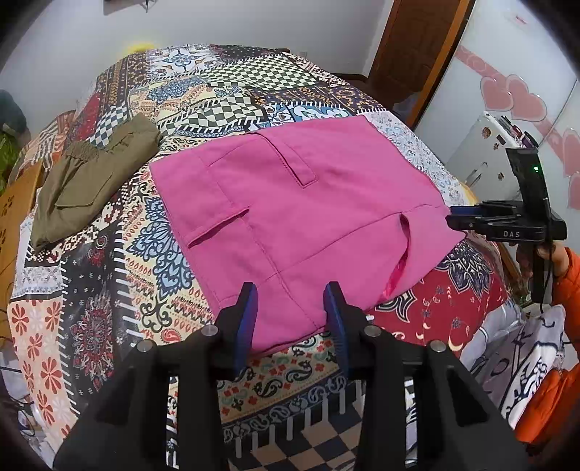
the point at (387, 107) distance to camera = 1658 mm.
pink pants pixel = (290, 202)
